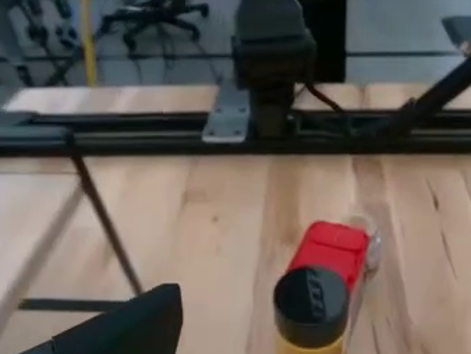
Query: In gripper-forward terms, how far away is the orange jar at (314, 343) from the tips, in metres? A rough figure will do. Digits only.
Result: 0.12
